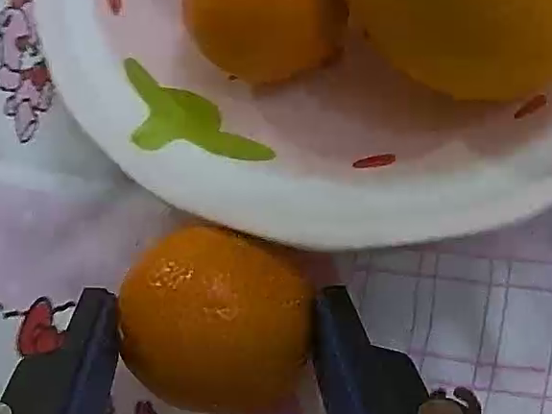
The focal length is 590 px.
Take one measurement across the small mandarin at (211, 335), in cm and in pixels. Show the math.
Actual size ≈ 3.8 cm
Edges: (202, 412), (225, 229)
Size in pixels = √((225 - 202)² + (412 - 229)²) = 184 px
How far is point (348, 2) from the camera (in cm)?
11.7
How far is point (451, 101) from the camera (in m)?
0.124
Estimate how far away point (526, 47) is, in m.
0.094
